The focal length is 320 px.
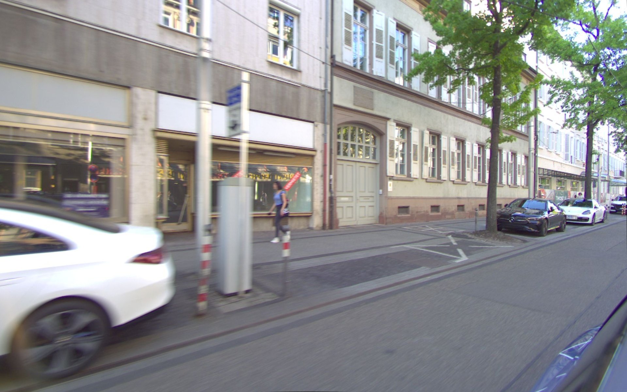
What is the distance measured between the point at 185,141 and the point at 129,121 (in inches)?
103

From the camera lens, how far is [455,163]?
1831 cm

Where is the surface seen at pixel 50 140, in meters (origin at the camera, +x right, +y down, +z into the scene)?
(-5.63, -1.08, 7.06)

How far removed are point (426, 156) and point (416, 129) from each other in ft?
4.84

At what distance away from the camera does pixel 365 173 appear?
46.1 feet

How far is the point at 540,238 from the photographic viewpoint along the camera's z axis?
11458 millimetres

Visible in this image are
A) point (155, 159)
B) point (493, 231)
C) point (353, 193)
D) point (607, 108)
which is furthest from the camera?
point (607, 108)

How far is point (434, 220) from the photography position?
16424 millimetres

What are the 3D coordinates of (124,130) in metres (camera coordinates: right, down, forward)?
(-4.49, -1.44, 7.86)

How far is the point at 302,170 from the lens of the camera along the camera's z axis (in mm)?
12172

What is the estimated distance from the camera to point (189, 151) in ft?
34.9

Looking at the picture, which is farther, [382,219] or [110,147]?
[382,219]

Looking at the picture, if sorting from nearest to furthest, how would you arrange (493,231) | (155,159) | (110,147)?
(110,147), (155,159), (493,231)

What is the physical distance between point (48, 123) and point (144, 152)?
1.93 m

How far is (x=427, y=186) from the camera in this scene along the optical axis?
16.5 meters

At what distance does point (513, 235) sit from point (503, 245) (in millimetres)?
1966

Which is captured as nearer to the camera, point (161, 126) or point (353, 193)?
point (161, 126)

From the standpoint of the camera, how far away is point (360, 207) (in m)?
13.8

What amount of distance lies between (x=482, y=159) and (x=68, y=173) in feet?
75.9

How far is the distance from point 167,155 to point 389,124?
9.25m

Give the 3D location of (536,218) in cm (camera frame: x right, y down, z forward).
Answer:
(873, 97, 1244)

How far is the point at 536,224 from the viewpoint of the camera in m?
12.4

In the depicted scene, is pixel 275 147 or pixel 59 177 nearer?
pixel 275 147
